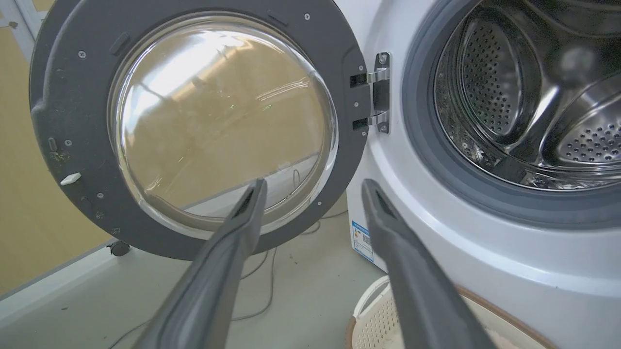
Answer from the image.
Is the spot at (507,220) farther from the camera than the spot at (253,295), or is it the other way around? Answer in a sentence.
The spot at (253,295), it's more distant.

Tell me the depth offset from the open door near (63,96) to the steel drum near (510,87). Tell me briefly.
Looks like 31.2cm.

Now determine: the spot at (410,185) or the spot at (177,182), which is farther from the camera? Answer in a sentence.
My answer is the spot at (410,185).

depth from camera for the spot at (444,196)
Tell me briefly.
About 40.7cm.

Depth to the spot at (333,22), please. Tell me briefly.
About 32.5cm from the camera.

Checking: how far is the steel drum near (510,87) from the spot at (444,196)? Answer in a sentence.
It's about 39.4cm.

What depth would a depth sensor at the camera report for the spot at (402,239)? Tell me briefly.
Somewhere near 7.5cm.

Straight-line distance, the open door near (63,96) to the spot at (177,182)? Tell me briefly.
15.6cm

